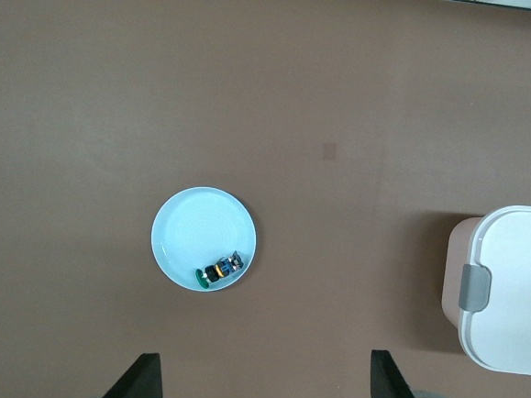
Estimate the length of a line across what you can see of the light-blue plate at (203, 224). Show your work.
Actual size: about 18.3 cm
Edge pixels: (151, 239), (255, 239)
Apparent size = 255 - 151 = 104 px
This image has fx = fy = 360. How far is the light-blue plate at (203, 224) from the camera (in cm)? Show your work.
Distance from the camera = focal length * actual size / apparent size = 360 * 18.3 / 104 = 63.3 cm
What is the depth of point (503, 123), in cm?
62.1
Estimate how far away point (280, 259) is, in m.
0.642
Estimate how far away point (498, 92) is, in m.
0.617
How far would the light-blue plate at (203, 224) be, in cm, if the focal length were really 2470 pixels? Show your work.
Distance from the camera = focal length * actual size / apparent size = 2470 * 18.3 / 104 = 434.6 cm
